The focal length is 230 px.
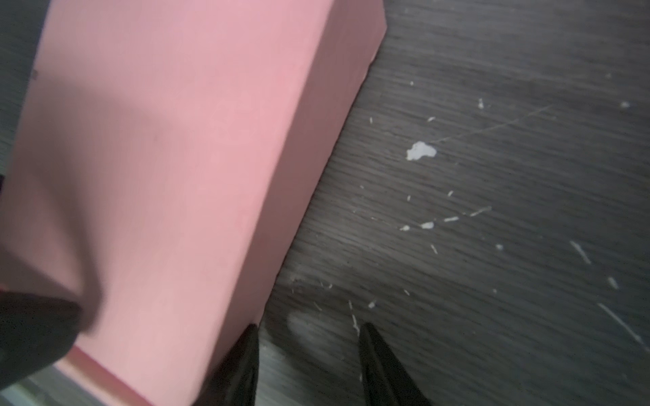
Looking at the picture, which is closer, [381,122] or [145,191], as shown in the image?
[145,191]

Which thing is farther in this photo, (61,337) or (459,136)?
(459,136)

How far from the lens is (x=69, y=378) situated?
0.133 m

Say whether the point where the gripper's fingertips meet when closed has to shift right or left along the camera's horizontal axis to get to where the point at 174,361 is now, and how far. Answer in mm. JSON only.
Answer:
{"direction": "left", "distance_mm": 40}

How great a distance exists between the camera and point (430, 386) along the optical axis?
9.2 centimetres

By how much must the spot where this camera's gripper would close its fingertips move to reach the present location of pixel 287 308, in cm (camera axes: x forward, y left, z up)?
(1.0, 1.0, 0.6)

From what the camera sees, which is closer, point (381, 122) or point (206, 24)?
point (206, 24)

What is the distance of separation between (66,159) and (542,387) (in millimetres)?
191

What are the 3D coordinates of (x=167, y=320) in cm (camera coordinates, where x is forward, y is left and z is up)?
(7.1, 4.4, -3.4)

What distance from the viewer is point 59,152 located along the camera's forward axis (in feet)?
0.274

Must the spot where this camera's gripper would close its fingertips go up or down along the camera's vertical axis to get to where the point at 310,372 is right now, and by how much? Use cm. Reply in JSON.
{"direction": "down", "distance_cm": 2.0}

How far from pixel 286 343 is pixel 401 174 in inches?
3.43

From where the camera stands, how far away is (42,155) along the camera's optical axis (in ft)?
0.280

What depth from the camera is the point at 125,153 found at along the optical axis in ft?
0.257

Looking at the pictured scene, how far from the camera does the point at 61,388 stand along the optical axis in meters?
0.134

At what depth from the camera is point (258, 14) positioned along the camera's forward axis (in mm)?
69

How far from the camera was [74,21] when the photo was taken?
0.279ft

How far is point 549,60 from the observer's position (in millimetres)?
84

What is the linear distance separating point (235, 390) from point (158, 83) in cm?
9.5

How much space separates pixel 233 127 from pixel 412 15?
8.7 cm

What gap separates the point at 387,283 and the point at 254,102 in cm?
8.2

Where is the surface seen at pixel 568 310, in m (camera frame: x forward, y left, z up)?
(0.083, -0.094, -0.036)

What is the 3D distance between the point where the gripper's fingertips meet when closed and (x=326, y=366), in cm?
2.0

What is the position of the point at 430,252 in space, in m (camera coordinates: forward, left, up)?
(0.092, -0.049, -0.018)

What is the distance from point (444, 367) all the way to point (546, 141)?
0.295ft
